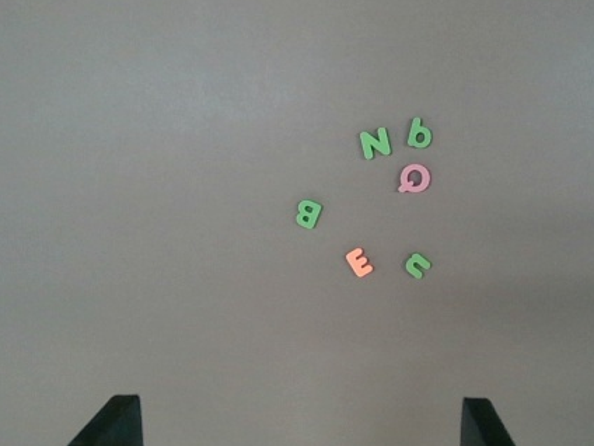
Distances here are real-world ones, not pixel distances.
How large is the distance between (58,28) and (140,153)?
0.174 meters

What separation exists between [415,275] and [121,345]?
38.3cm

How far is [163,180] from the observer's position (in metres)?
0.668

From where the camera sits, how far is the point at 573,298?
612mm

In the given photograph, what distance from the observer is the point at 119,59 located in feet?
2.145

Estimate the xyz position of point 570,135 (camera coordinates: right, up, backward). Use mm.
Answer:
(307, 98, -587)

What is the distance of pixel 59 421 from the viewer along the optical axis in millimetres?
740

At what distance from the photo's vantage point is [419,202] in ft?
2.046

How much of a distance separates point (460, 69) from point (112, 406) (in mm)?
551

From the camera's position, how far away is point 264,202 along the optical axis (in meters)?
0.652

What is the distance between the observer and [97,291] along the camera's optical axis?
70.3cm

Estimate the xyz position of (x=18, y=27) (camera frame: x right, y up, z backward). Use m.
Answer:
(-0.330, 0.233, -0.667)

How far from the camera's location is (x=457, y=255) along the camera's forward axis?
62.6 centimetres

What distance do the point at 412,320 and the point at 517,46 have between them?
0.335m

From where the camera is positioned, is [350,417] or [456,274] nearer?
[456,274]

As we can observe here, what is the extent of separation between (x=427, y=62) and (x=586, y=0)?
0.181 m

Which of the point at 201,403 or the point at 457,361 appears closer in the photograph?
the point at 457,361

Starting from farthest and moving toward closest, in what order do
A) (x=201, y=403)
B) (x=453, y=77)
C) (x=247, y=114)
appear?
(x=201, y=403), (x=247, y=114), (x=453, y=77)

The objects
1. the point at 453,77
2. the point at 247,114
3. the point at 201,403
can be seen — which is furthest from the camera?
the point at 201,403

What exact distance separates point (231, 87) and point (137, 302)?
0.291 m

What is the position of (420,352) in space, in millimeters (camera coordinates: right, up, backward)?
(151, -157, -650)

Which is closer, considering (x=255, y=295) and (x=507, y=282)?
(x=507, y=282)

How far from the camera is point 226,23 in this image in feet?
2.059
